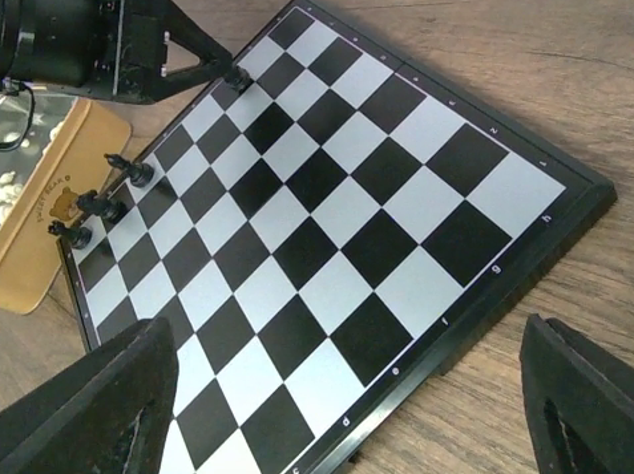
[request] how far from the board near x=339, y=219 are the gripper tips right now
[reply] approximately 0.188 m
